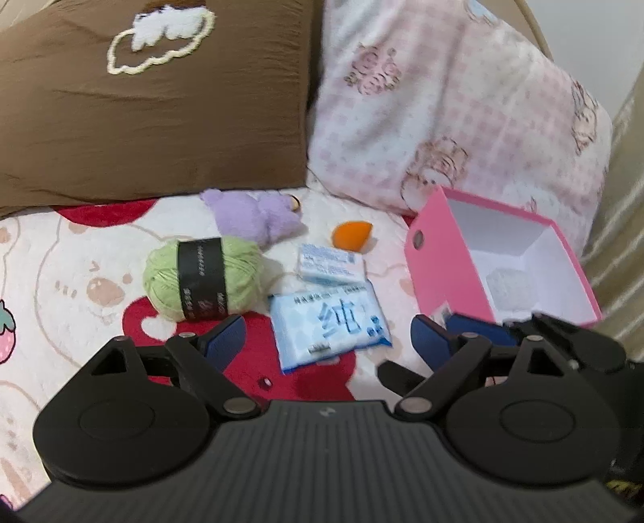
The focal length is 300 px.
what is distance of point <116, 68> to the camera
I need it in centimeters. about 25.6 centimetres
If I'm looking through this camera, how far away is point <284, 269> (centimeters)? about 35.4 centimetres
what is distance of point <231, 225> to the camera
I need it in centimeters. about 33.0 centimetres
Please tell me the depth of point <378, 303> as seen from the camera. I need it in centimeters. about 36.5 centimetres
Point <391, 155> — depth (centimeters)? about 41.2 centimetres
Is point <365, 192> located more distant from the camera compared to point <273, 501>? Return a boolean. true
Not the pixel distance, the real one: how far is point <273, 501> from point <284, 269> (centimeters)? about 32.2 centimetres
